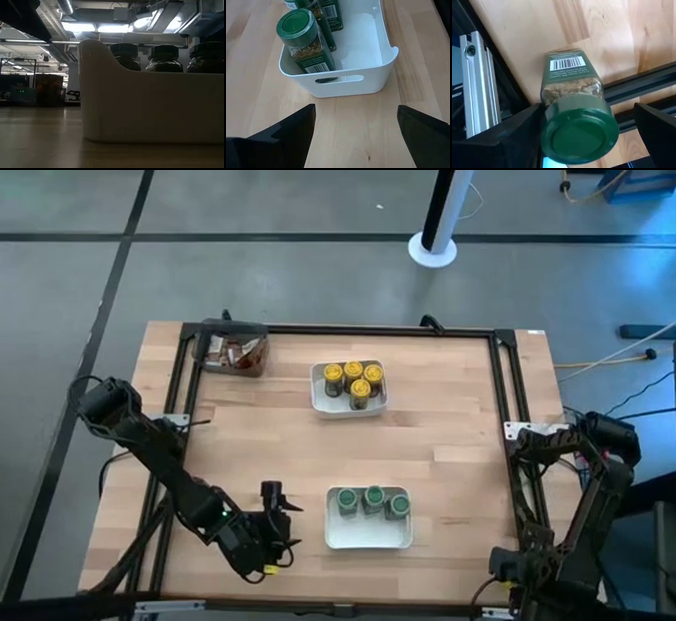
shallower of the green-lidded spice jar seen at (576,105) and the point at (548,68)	the green-lidded spice jar seen at (576,105)
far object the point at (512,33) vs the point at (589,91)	the point at (512,33)
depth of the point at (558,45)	16.8 centimeters
